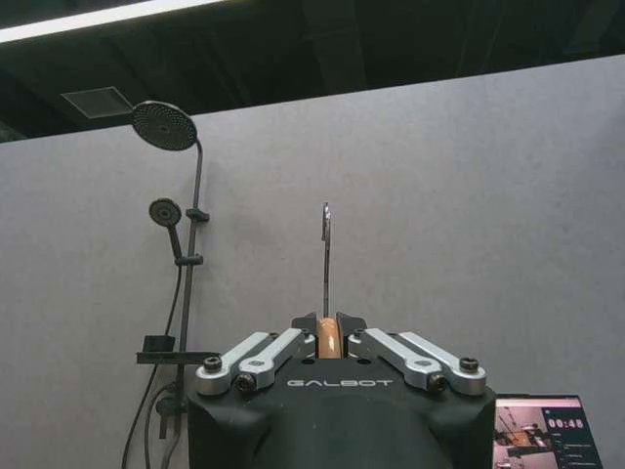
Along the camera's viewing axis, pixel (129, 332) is 1467 mm out.
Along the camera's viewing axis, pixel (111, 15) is 2942 mm out.
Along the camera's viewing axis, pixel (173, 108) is 1190 mm out.
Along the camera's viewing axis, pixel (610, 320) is 1149 mm out.
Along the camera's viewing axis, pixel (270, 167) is 1558 mm out.
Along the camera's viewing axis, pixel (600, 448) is 1063 mm out.
